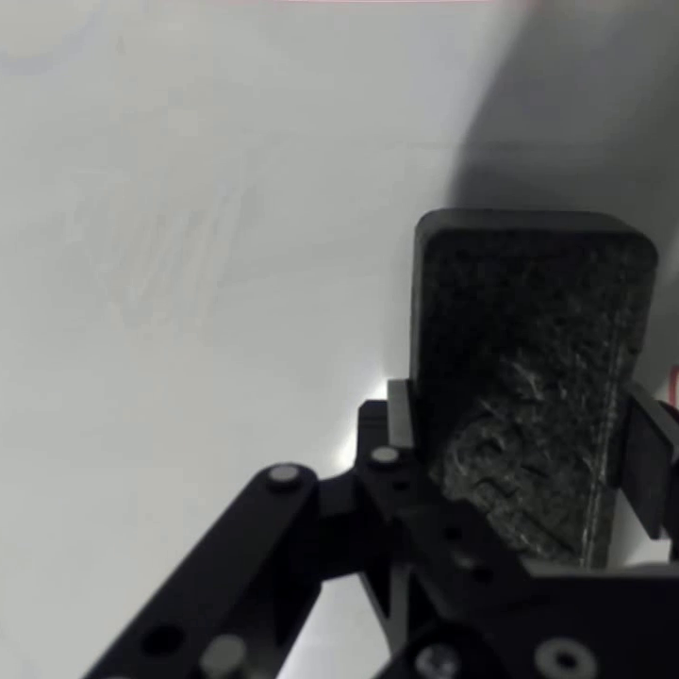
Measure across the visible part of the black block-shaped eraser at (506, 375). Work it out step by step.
Physical size: about 4.9 cm
Endpoints: (410, 359), (622, 396)
Apparent size = sqrt((622 - 410)^2 + (396 - 359)^2) = 215 px
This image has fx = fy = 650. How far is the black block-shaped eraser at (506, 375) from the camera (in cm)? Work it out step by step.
Depth = focal length * physical size / apparent size = 650 * 4.9 / 215 = 14.8 cm
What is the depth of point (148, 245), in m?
0.188
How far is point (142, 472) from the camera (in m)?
0.207
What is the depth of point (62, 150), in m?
0.185
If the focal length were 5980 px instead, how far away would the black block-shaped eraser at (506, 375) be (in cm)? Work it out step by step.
Depth = focal length * physical size / apparent size = 5980 * 4.9 / 215 = 136.3 cm
